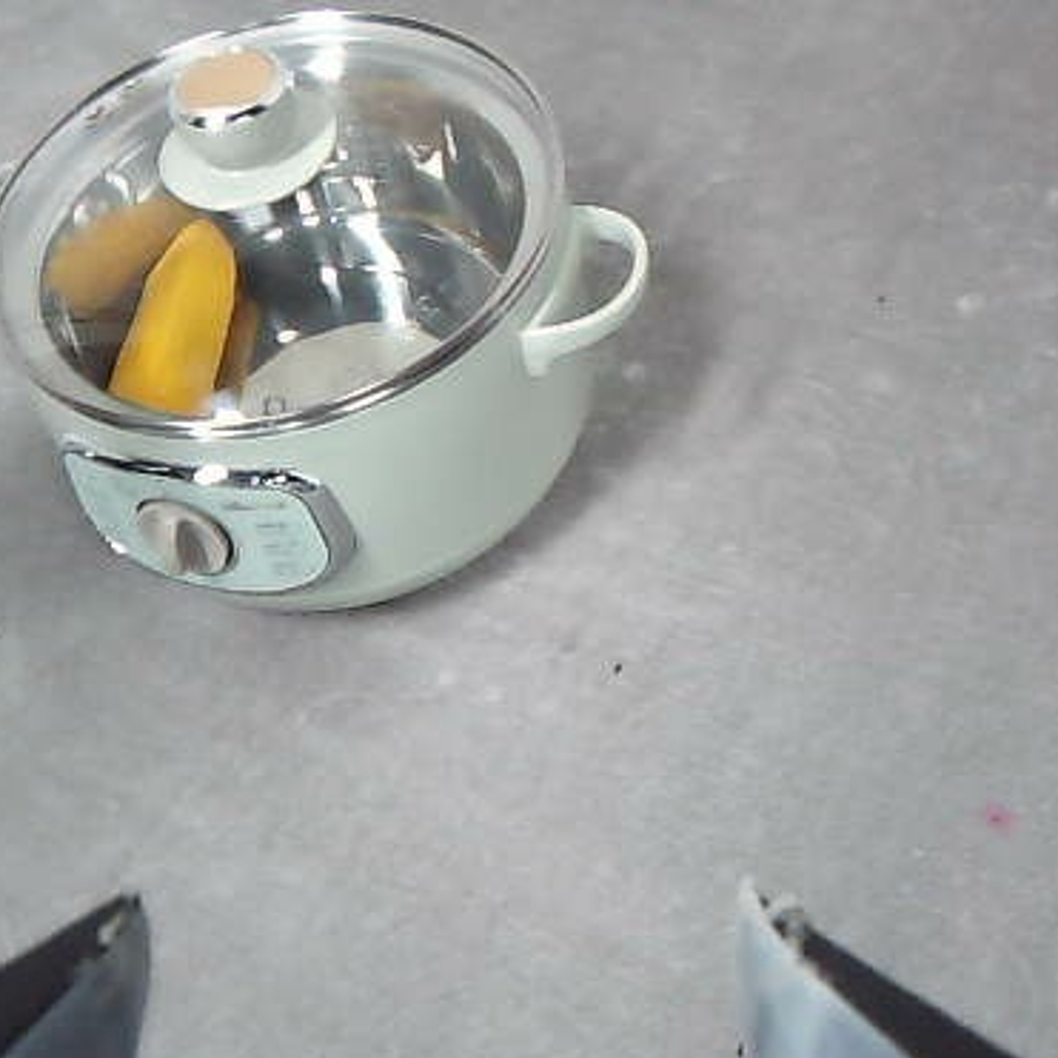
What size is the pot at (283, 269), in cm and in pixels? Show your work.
True size ~ 23.6 cm
Edge pixels: (72, 484), (551, 124)
Size in pixels = sqrt((551 - 72)**2 + (484 - 124)**2) = 599 px
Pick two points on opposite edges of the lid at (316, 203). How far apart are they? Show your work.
True size ~ 22.7 cm
Edge pixels: (18, 352), (534, 95)
Size in pixels = sqrt((534 - 18)**2 + (352 - 95)**2) = 576 px
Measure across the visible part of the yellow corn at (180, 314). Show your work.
True size ~ 3.9 cm
Edge pixels: (140, 301), (226, 330)
Size in pixels = sqrt((226 - 140)**2 + (330 - 301)**2) = 91 px
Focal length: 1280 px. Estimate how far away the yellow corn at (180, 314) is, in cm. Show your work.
Depth = focal length * true size / size in pixels = 1280 * 3.9 / 91 = 54.9 cm
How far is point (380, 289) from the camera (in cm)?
61.5
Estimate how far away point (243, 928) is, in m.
0.509
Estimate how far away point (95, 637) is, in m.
0.588
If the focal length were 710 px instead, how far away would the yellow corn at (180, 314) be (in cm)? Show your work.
Depth = focal length * true size / size in pixels = 710 * 3.9 / 91 = 30.4 cm
